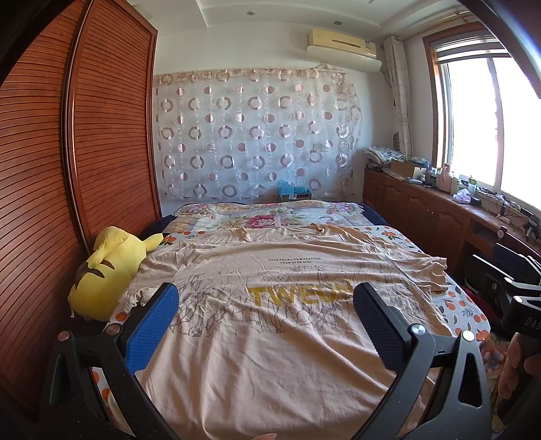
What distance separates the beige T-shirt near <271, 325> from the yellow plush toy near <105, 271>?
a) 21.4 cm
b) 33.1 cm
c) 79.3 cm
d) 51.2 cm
d
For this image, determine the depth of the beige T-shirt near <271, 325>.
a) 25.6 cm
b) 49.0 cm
a
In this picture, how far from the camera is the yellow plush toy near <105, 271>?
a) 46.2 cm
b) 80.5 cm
a
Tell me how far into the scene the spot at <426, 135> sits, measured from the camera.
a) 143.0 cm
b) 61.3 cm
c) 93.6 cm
a
